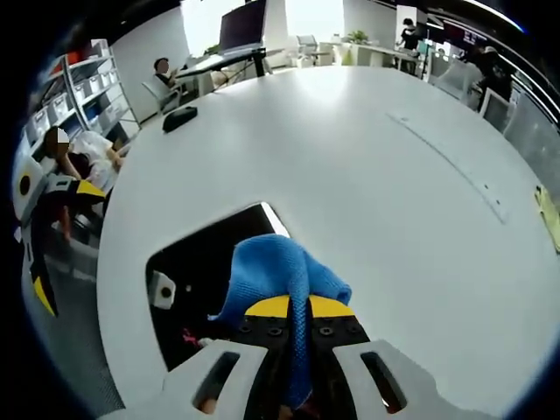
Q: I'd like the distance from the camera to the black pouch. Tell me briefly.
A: The black pouch has a depth from the camera of 33.8 cm.
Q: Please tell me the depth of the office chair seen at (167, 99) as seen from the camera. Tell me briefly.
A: In camera coordinates, the office chair seen at (167, 99) has a depth of 151.7 cm.
